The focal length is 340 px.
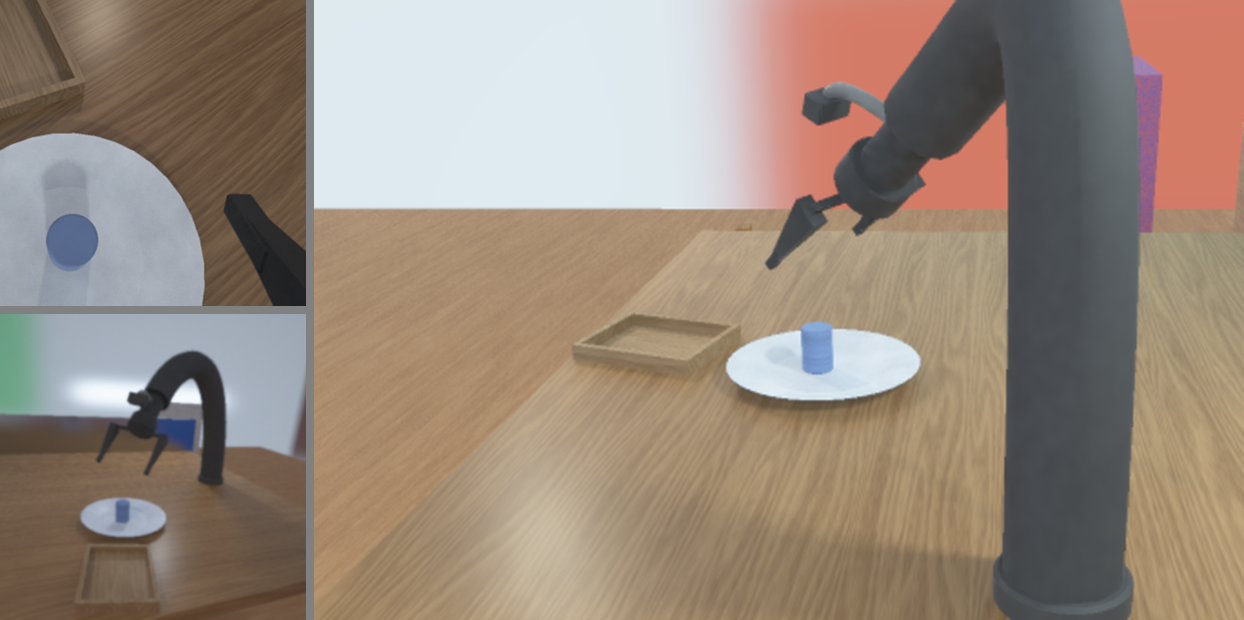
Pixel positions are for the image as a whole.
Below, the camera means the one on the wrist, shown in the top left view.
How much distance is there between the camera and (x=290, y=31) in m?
0.400

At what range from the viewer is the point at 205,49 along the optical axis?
1.183 feet

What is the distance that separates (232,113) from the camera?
1.106 ft

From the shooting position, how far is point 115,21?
0.347m

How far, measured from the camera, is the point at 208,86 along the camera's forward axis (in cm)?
34.3

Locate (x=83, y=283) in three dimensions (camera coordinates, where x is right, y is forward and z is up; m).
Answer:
(-0.050, 0.240, -0.095)

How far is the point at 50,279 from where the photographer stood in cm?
23.5

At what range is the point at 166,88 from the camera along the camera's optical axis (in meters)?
0.330

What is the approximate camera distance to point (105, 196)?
0.269 meters

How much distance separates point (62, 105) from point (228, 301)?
0.209m

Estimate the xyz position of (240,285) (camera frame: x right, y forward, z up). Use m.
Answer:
(0.066, 0.275, -0.102)

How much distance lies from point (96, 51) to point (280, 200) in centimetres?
21.6

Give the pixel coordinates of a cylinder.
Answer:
(71,242)

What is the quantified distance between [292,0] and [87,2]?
0.241 m
